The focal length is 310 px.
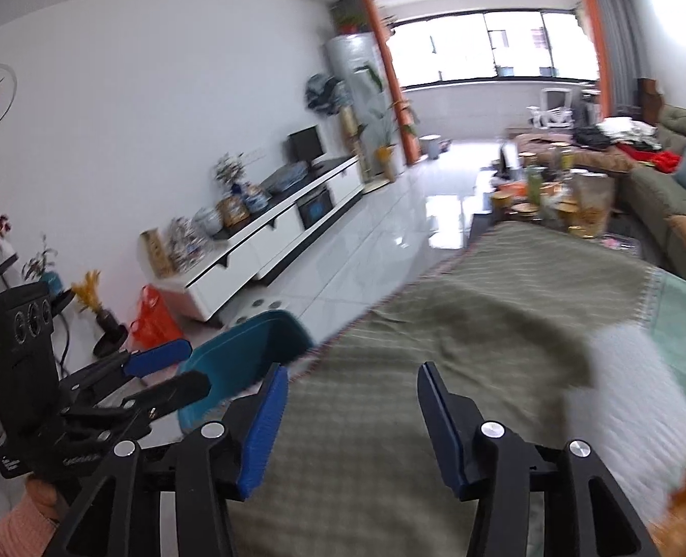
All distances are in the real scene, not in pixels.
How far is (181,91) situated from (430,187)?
2.15 m

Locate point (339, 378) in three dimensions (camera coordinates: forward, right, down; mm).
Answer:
(233, -3, 77)

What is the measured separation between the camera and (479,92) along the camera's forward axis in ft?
11.45

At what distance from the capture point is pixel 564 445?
136 mm

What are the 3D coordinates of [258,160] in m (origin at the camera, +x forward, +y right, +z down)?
(2.161, -0.628, -0.877)

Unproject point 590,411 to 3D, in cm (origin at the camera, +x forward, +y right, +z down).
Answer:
(14.5, 16.4, 8.7)

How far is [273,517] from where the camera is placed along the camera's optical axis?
0.15 metres

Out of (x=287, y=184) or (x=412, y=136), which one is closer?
(x=287, y=184)

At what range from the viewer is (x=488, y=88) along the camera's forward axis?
11.082 ft

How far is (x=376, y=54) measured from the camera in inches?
104.38

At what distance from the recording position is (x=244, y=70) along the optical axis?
1.92 metres

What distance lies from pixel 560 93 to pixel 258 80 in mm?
3262

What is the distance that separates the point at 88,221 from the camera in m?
1.16

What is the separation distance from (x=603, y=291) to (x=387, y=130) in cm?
313.2

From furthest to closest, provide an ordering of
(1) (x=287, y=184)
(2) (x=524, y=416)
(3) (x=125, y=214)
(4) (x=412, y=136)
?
1. (4) (x=412, y=136)
2. (1) (x=287, y=184)
3. (3) (x=125, y=214)
4. (2) (x=524, y=416)

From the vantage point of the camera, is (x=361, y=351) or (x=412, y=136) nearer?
(x=361, y=351)

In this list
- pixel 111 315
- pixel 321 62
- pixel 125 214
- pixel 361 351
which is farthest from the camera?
pixel 321 62

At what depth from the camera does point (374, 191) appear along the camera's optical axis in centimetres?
291.1

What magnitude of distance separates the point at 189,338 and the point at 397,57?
4.59 meters

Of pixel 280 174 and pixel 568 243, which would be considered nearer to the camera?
pixel 568 243

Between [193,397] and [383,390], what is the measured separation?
13.0 centimetres

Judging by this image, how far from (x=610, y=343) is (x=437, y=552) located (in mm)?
165

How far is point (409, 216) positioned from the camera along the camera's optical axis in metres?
2.21
